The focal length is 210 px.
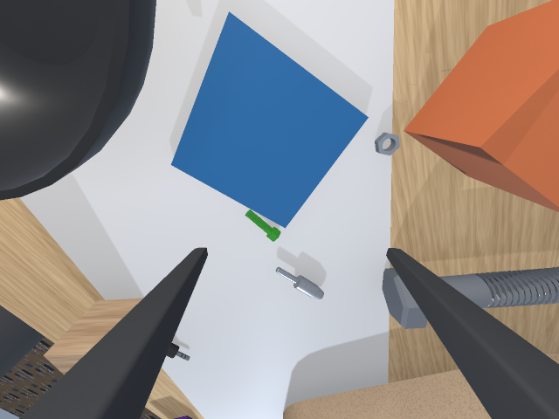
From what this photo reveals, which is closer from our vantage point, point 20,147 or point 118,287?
point 20,147

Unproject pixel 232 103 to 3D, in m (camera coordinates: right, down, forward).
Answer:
(-0.022, -0.049, 0.096)

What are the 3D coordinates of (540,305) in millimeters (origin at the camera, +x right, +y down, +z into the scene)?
(192, 71, 153)

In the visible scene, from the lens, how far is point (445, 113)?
0.082m

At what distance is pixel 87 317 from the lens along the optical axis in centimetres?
15.5

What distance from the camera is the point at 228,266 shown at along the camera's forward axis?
0.147 m

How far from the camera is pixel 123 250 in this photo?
0.474 ft

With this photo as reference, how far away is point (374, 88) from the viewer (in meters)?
0.095

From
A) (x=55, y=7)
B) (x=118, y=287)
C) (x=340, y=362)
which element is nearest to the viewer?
(x=55, y=7)

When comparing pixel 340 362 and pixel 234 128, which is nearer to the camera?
pixel 234 128

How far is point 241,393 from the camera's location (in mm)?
228

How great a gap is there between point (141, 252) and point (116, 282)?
0.041 m

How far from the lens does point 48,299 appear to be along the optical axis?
0.563 ft

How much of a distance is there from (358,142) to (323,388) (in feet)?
0.814

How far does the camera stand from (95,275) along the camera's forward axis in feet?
0.512

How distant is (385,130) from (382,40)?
0.037 meters

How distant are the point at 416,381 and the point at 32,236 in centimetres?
33.9
